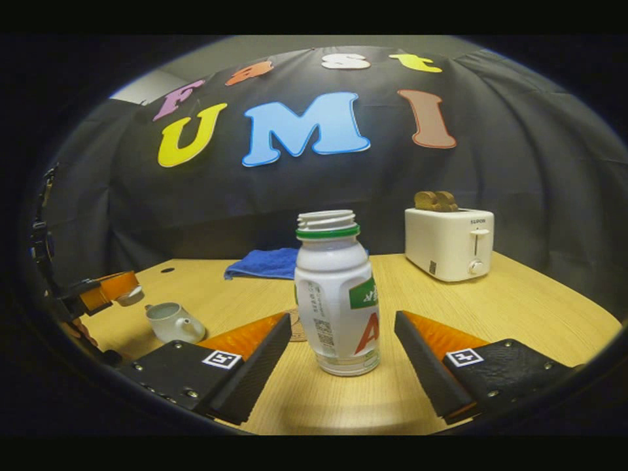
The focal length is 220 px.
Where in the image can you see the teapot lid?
[131,296]

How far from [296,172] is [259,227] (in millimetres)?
209

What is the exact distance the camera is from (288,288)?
16.09 inches

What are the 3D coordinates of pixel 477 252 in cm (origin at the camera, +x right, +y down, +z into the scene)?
(27.0, 2.5, 28.3)

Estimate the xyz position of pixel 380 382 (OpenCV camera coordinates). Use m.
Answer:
(0.054, 0.141, 0.136)

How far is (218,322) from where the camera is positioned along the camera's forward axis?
0.287 m

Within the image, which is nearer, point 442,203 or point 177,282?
point 442,203

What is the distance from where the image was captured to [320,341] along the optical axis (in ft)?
0.461

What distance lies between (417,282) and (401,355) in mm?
210

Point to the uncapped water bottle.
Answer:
[336, 294]

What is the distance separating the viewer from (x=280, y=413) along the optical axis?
0.362ft

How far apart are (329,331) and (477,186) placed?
590 millimetres

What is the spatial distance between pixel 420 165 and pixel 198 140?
70.6 cm

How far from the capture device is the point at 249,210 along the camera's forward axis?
0.612 meters

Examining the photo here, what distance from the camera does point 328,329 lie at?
132mm

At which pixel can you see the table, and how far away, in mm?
(511,294), 216 mm

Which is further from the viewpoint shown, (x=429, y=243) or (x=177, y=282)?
(x=177, y=282)

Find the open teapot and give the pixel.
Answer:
[173,322]

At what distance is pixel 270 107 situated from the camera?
53.0 cm

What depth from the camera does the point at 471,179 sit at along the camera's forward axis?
45.4 cm

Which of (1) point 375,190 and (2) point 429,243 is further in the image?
(1) point 375,190
